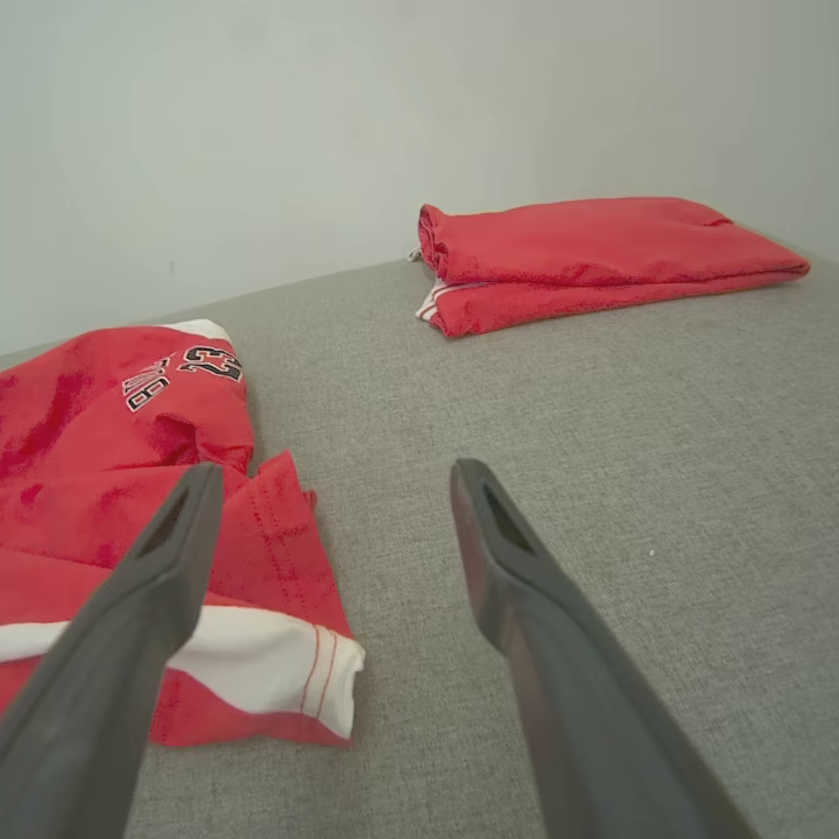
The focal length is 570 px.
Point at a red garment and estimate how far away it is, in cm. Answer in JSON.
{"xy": [544, 260], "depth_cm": 34.0}
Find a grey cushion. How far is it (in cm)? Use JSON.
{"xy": [798, 467], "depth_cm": 21.7}
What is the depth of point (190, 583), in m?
0.090
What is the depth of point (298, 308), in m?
0.422
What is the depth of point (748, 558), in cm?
19.3
